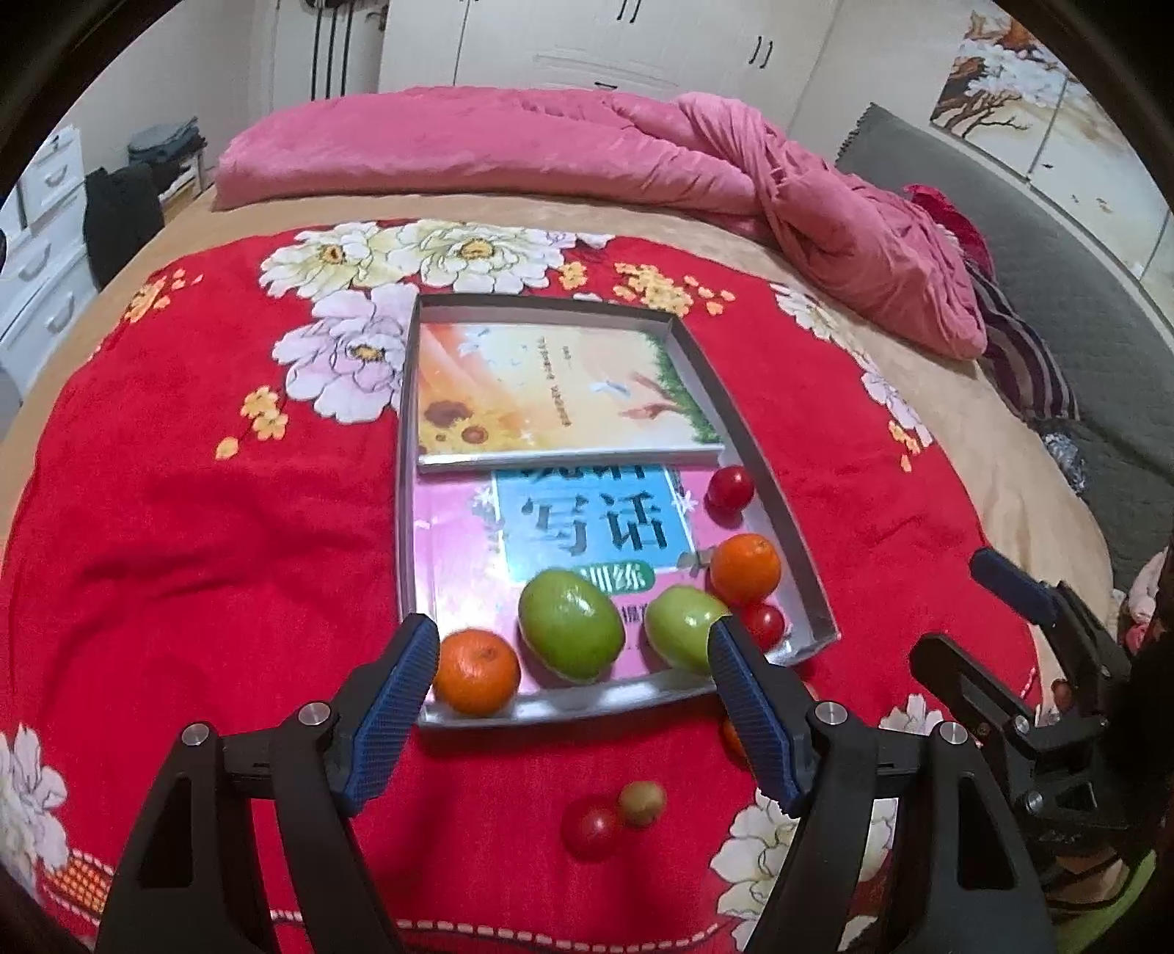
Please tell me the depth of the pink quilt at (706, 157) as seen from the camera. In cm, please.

Approximately 60.6cm.

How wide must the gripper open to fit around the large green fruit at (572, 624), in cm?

Approximately 5.1cm.

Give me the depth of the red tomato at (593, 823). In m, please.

Approximately 0.158m.

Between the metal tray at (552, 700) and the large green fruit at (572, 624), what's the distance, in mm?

Approximately 43mm.

